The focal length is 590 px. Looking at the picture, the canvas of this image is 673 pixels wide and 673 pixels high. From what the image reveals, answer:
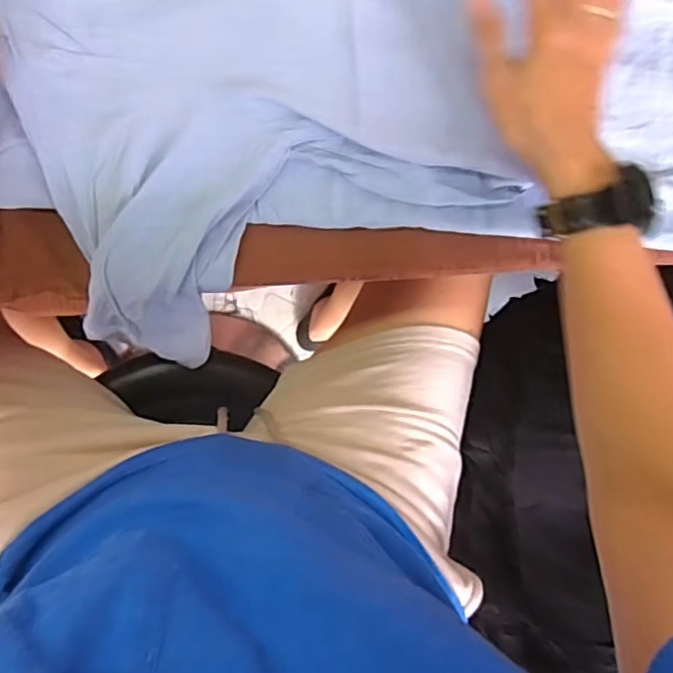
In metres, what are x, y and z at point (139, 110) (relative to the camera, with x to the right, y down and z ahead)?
(-0.144, -0.165, 0.405)

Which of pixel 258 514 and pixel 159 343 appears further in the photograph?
pixel 159 343

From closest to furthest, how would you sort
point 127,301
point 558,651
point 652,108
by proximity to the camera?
point 127,301, point 652,108, point 558,651

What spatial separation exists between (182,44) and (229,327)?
2.498 ft

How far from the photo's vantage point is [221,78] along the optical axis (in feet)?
1.36

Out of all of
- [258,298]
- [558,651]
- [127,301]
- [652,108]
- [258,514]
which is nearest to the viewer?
[258,514]

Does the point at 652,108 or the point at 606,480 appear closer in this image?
the point at 606,480

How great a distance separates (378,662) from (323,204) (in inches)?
11.74

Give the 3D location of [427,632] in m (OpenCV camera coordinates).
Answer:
(0.038, 0.127, 0.278)

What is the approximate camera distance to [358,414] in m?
0.55

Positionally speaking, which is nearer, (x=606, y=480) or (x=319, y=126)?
(x=606, y=480)

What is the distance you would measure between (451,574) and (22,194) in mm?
458

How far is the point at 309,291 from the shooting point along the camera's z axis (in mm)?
1113

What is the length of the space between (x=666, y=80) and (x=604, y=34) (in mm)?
133

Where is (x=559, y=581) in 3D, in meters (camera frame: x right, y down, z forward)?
(0.192, 0.210, 0.564)

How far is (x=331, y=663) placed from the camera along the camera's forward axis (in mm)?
271

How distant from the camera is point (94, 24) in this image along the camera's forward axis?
397 mm

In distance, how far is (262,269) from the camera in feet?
1.46

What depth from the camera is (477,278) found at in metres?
0.61

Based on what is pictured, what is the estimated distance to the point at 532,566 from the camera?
1.886 ft

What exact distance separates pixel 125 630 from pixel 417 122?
1.217 feet

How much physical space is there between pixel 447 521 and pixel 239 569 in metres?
0.33

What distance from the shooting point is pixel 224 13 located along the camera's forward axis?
413 millimetres
